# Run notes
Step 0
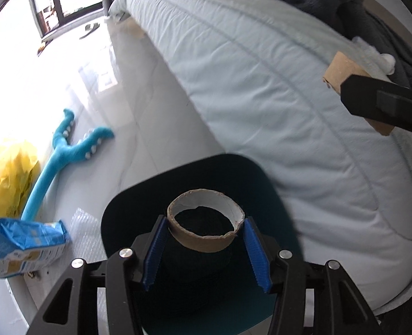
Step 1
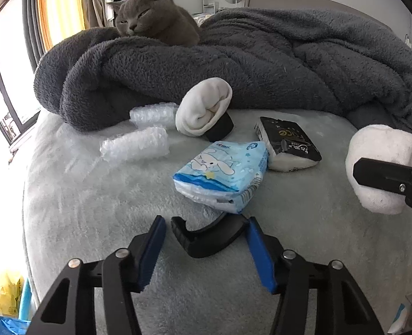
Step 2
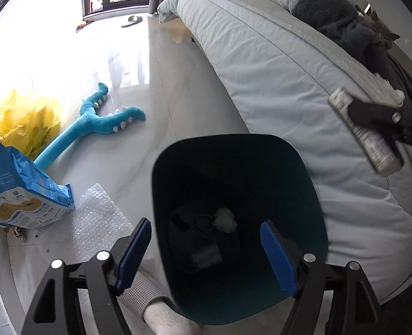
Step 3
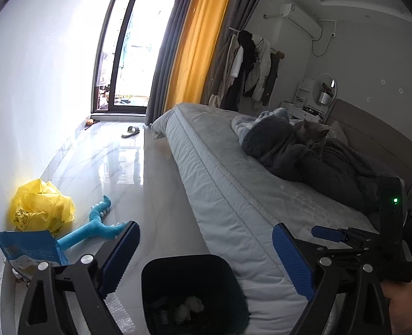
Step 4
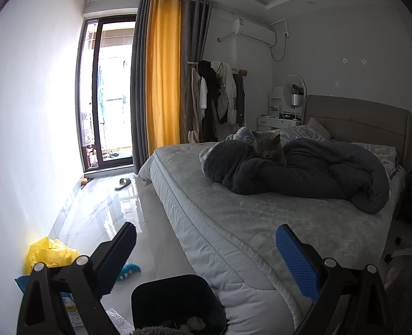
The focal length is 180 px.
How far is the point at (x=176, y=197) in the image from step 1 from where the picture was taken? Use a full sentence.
The point at (x=176, y=197) in the image from step 1 lies at roughly 13.4 cm from the camera.
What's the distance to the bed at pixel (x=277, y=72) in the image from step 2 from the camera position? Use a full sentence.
The z-distance from the camera to the bed at pixel (x=277, y=72) in the image from step 2 is 26.7 cm.
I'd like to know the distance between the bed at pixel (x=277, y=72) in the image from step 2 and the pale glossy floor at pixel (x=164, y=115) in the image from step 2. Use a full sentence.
The actual distance between the bed at pixel (x=277, y=72) in the image from step 2 and the pale glossy floor at pixel (x=164, y=115) in the image from step 2 is close to 42.3 cm.
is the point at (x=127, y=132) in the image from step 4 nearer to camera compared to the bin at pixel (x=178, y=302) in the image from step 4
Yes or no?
No.
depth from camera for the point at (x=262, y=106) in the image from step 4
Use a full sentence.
The point at (x=262, y=106) in the image from step 4 lies at roughly 274.4 cm from the camera.
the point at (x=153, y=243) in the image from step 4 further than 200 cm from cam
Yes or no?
No.
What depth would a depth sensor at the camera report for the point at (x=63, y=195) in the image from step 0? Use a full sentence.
The camera is separated from the point at (x=63, y=195) in the image from step 0 by 41.9 cm.
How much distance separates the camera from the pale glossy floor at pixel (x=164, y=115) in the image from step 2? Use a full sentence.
Looking through the camera, the pale glossy floor at pixel (x=164, y=115) in the image from step 2 is about 58.6 cm away.
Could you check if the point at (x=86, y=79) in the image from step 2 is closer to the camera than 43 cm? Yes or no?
No.
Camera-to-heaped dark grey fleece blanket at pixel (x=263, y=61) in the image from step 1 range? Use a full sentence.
Seen from the camera, the heaped dark grey fleece blanket at pixel (x=263, y=61) in the image from step 1 lies at a depth of 22.2 cm.
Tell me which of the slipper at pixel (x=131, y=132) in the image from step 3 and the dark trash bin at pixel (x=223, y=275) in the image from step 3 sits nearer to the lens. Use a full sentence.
Out of the slipper at pixel (x=131, y=132) in the image from step 3 and the dark trash bin at pixel (x=223, y=275) in the image from step 3, closest to the camera is the dark trash bin.
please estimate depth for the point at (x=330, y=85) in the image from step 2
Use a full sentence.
The camera sees the point at (x=330, y=85) in the image from step 2 at a depth of 19.2 cm.
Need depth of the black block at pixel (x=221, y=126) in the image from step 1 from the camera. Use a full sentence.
The image puts the black block at pixel (x=221, y=126) in the image from step 1 at a depth of 19.1 cm.
